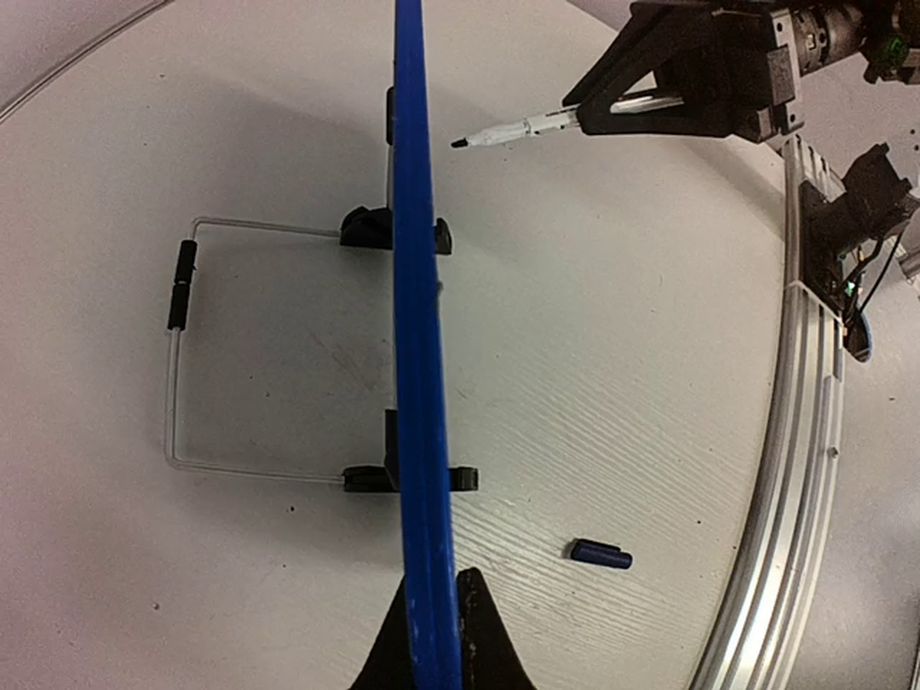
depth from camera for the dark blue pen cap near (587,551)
269 millimetres.
